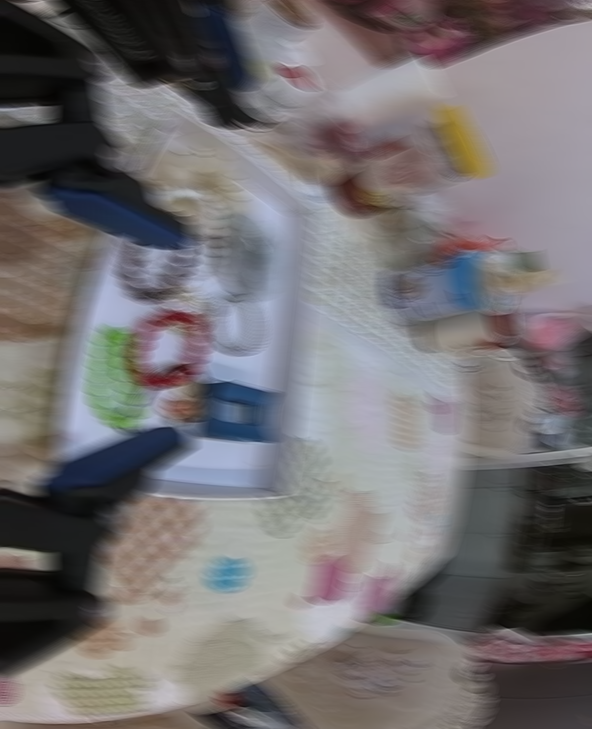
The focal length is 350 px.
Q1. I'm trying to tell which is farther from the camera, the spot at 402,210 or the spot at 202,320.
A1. spot at 402,210

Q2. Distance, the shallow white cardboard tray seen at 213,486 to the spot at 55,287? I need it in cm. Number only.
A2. 21.1

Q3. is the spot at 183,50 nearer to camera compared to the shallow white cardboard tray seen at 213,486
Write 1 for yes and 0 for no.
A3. 1

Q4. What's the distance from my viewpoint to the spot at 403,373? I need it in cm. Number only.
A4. 61.0

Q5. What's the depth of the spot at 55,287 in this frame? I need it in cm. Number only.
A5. 20.5

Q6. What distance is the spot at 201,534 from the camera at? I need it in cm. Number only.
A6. 27.7

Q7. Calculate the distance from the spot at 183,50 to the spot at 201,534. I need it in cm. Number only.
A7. 33.0

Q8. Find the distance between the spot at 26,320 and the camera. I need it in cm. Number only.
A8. 18.8

